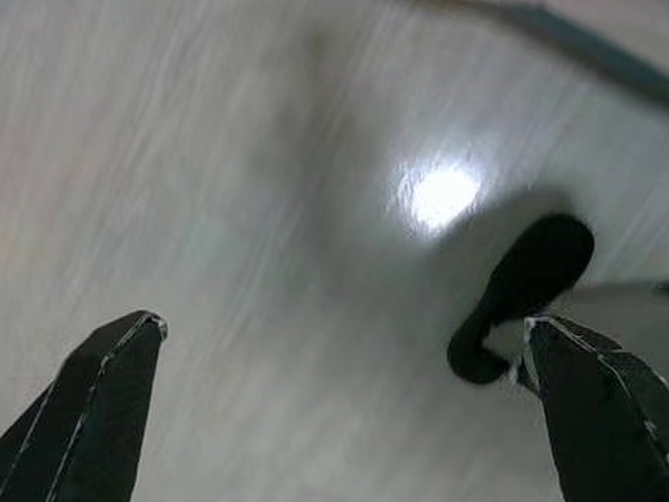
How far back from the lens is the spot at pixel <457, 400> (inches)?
24
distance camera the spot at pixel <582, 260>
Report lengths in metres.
0.57
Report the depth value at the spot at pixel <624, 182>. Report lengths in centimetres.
57
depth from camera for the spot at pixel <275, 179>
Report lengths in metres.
0.57
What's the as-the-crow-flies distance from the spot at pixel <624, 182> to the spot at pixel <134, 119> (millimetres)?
448
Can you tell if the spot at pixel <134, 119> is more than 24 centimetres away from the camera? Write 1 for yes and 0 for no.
1
